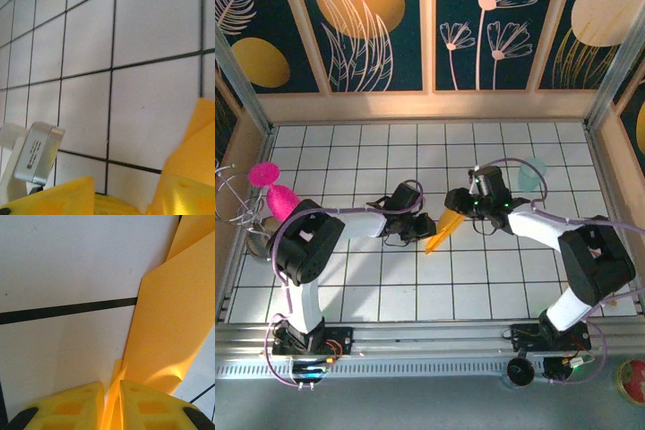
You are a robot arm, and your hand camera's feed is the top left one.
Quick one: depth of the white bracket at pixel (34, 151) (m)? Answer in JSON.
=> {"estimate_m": 0.147}
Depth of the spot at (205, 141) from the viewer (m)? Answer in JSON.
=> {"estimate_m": 0.151}
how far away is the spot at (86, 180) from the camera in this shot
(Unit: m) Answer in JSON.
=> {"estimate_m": 0.084}
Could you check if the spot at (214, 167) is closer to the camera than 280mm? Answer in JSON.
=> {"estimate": true}
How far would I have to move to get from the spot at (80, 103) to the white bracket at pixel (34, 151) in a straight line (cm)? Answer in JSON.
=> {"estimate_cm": 12.5}
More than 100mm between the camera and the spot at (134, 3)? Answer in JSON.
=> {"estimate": true}
